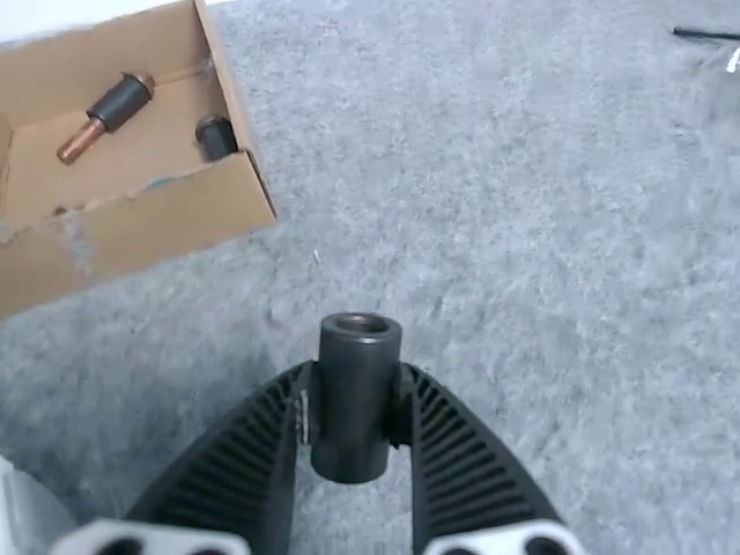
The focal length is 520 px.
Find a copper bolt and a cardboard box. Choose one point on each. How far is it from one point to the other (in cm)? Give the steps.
Copper bolt: at (81, 141), depth ≈ 30.3 cm
Cardboard box: at (130, 219), depth ≈ 22.9 cm
Difference across the image ≈ 8.3 cm
Depth difference = 30.3 - 22.9 = 7.4 cm
Total distance = √(difference across the image² + depth difference²) = √(8.3² + 7.4²) = 11.1 cm
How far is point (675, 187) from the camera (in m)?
0.25
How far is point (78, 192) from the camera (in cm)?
29.1
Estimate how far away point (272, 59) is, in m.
0.34
